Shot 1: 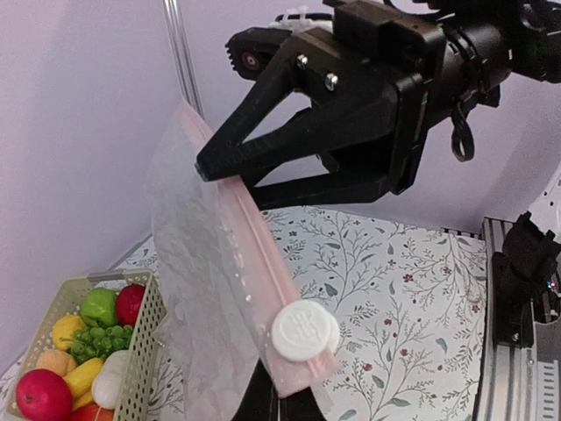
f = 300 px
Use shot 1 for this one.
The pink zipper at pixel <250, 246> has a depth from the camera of 9.5 centimeters.
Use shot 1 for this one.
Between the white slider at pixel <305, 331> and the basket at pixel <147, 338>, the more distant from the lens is the basket.
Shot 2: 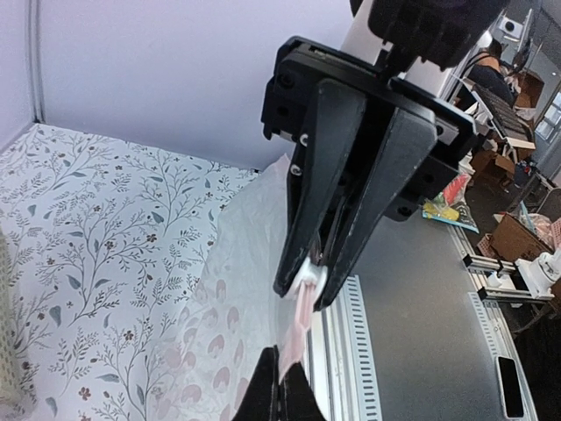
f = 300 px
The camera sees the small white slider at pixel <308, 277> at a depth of 9.3 centimeters.
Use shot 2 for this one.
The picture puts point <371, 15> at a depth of 8.2 centimeters.
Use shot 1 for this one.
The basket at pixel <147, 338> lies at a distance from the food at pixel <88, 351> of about 10.5 centimeters.
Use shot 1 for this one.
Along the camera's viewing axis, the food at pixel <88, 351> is 35.6 centimeters out.
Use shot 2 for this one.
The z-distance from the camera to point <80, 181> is 51.3 centimeters.
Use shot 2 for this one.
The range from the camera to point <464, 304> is 58.6 centimeters.
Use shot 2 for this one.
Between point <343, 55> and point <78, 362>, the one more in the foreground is point <343, 55>.
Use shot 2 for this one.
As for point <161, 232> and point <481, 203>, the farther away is point <481, 203>.
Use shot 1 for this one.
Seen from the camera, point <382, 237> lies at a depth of 56.2 centimeters.
